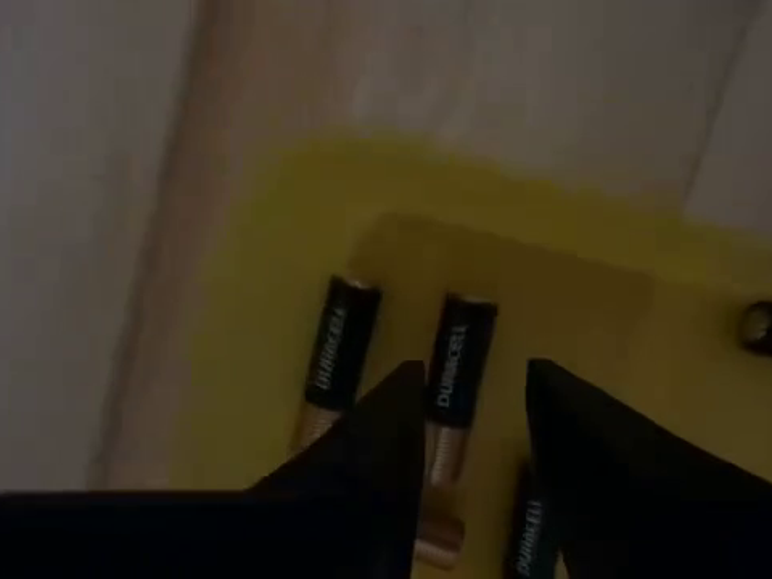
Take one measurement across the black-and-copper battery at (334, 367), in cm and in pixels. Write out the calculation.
Physical size ≈ 1.3 cm
Edge pixels: (311, 361), (361, 374)
Apparent size = √((361 - 311)² + (374 - 361)²) = 52 px
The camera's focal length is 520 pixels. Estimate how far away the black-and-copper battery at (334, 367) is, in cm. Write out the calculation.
Distance = focal length × physical size / apparent size = 520 × 1.3 / 52 = 13.0 cm
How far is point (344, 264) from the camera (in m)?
0.14
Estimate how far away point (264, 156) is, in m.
0.13
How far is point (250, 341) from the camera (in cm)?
13.8
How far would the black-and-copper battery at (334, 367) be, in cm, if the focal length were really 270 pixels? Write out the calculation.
Distance = focal length × physical size / apparent size = 270 × 1.3 / 52 = 6.8 cm
